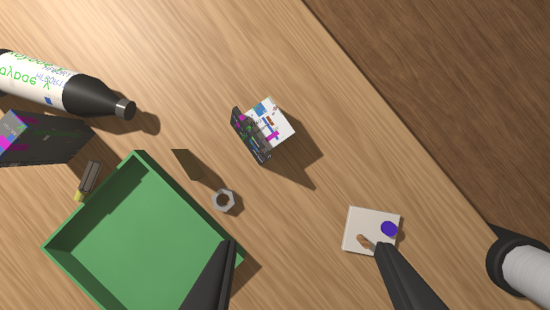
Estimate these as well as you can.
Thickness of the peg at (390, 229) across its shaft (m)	0.021
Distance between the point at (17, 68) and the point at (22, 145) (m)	0.124
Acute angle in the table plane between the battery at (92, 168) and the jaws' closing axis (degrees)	68
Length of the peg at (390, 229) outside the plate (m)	0.011
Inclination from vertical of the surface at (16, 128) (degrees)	90
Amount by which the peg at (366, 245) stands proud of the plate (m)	0.033
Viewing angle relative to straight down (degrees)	2
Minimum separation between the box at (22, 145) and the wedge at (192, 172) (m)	0.136
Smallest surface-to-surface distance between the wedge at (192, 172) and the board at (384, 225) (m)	0.230
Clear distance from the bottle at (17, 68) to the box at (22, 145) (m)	0.007
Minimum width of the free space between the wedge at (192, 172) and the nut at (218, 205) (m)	0.032
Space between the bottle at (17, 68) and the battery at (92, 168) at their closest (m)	0.063
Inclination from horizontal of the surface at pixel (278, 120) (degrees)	0
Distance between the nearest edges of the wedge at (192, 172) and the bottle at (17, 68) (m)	0.084
